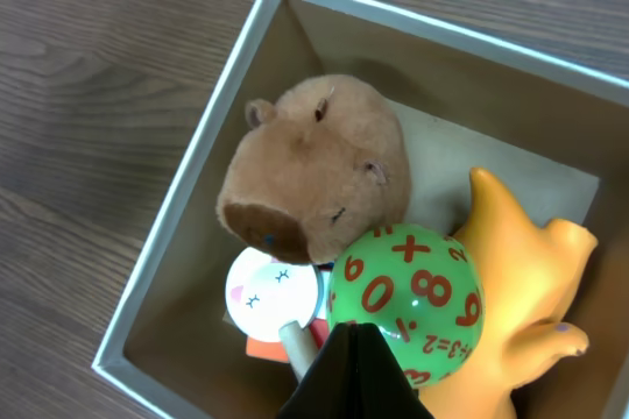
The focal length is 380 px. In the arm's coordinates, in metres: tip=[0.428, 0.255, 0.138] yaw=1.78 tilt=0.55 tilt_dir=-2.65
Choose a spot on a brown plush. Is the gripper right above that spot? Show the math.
Brown plush: pixel (315, 187)
Where the gripper would land: (366, 319)
Offset right in the picture ≈ -0.021 m
Offset up in the picture ≈ 0.047 m
Picture right, in the arm's axes = (cos(yaw), sin(yaw)) = (cos(1.78), sin(1.78)) = (-0.208, 0.978)
Picture up, in the arm's axes = (-sin(yaw), cos(yaw)) = (-0.978, -0.208)
Move = offset right × picture right + offset up × picture up = -0.021 × (-0.208, 0.978) + 0.047 × (-0.978, -0.208) = (-0.042, -0.030) m
Target = tip + move = (0.428, 0.255) + (-0.042, -0.030) = (0.386, 0.225) m
Length of the move = √((-0.042)² + (-0.030)²) = 0.052 m
Lined up (within 0.02 m)? 0.052 ≥ 0.02, so no
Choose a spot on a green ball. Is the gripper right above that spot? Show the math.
Green ball: pixel (405, 286)
Where the gripper would land: (366, 319)
Offset right in the picture ≈ 0.013 m
Offset up in the picture ≈ 0.012 m
Picture right, in the arm's axes = (cos(yaw), sin(yaw)) = (cos(1.78), sin(1.78)) = (-0.208, 0.978)
Picture up, in the arm's axes = (-sin(yaw), cos(yaw)) = (-0.978, -0.208)
Move = offset right × picture right + offset up × picture up = 0.013 × (-0.208, 0.978) + 0.012 × (-0.978, -0.208) = (-0.014, 0.010) m
Target = tip + move = (0.428, 0.255) + (-0.014, 0.010) = (0.414, 0.265) m
Length of the move = √((-0.014)² + 0.010²) = 0.017 m
Lined up (within 0.02 m)? 0.017 < 0.02, so yes
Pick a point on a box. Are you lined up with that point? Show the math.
Box: pixel (602, 149)
Where the gripper would land: (366, 319)
Offset right in the picture ≈ 0.107 m
Offset up in the picture ≈ 0.073 m
Picture right, in the arm's axes = (cos(yaw), sin(yaw)) = (cos(1.78), sin(1.78)) = (-0.208, 0.978)
Picture up, in the arm's axes = (-sin(yaw), cos(yaw)) = (-0.978, -0.208)
Move = offset right × picture right + offset up × picture up = 0.107 × (-0.208, 0.978) + 0.073 × (-0.978, -0.208) = (-0.094, 0.089) m
Target = tip + move = (0.428, 0.255) + (-0.094, 0.089) = (0.334, 0.344) m
Length of the move = √((-0.094)² + 0.089²) = 0.129 m
Lined up (within 0.02 m)? 0.129 ≥ 0.02, so no
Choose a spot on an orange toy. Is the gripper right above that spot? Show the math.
Orange toy: pixel (530, 260)
Where the gripper would land: (366, 319)
Offset right in the picture ≈ 0.067 m
Offset up in the picture ≈ 0.020 m
Picture right, in the arm's axes = (cos(yaw), sin(yaw)) = (cos(1.78), sin(1.78)) = (-0.208, 0.978)
Picture up, in the arm's axes = (-sin(yaw), cos(yaw)) = (-0.978, -0.208)
Move = offset right × picture right + offset up × picture up = 0.067 × (-0.208, 0.978) + 0.020 × (-0.978, -0.208) = (-0.033, 0.061) m
Target = tip + move = (0.428, 0.255) + (-0.033, 0.061) = (0.395, 0.316) m
Length of the move = √((-0.033)² + 0.061²) = 0.069 m
Lined up (within 0.02 m)? 0.069 ≥ 0.02, so no
